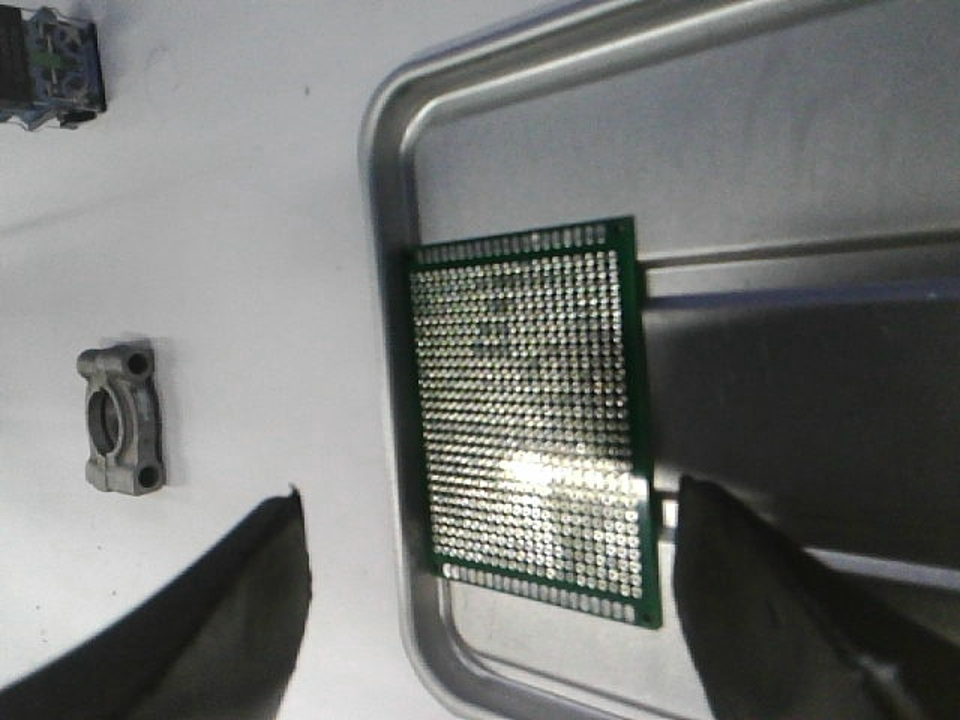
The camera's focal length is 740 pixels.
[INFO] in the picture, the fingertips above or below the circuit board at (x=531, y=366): Below.
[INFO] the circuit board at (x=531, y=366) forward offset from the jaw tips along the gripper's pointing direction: 4.5 cm.
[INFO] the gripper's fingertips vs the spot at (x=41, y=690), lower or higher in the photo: Higher.
